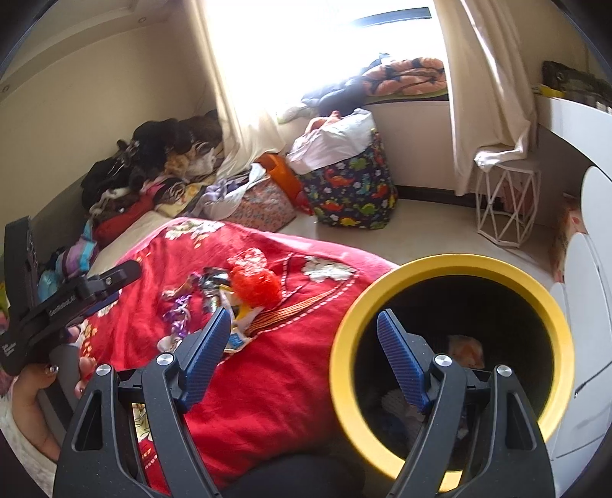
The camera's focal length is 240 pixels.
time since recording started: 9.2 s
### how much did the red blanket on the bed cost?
can't tell from the photo

### Which is closer to where the photo was taken from, the surface at (x=286, y=98) or the pale floor at (x=432, y=229)?
the pale floor at (x=432, y=229)

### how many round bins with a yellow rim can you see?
just one

### Let me know the depth of the surface at (x=298, y=107). In centimetres, please. A rough figure will do.
150cm

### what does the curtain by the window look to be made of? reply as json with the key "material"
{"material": "fabric"}

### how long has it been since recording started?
9.2 s

